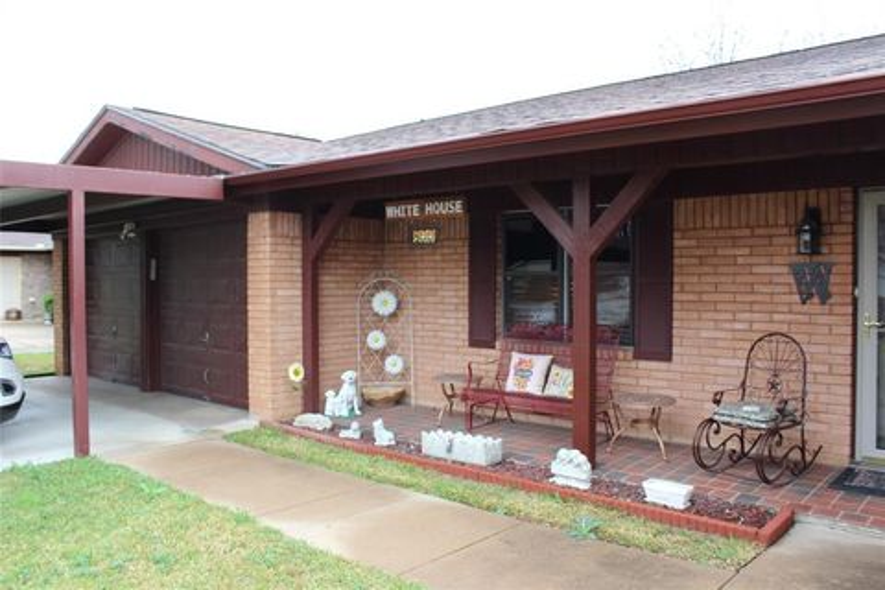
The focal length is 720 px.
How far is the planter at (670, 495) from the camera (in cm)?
460.9
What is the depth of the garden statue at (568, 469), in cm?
507.4
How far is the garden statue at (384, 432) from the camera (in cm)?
641.8
